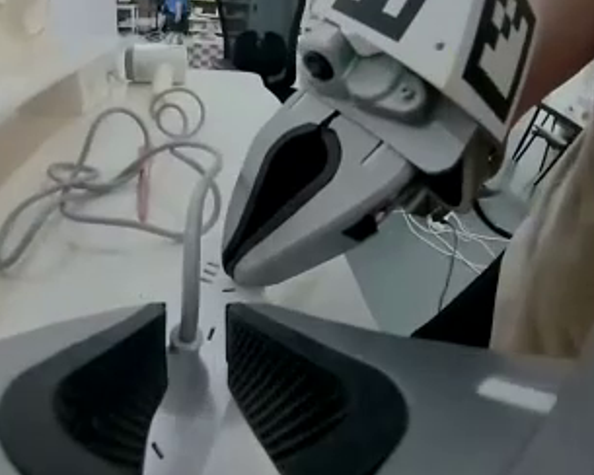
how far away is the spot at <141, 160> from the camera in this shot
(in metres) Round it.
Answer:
0.26 metres.
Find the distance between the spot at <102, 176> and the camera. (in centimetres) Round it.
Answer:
24 centimetres.
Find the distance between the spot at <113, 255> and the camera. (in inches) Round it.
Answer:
8 inches.
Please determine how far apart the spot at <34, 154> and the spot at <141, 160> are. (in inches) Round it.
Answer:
6 inches.
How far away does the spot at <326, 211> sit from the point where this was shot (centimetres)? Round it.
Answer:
14 centimetres.
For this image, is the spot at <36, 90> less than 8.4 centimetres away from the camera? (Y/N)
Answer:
N.
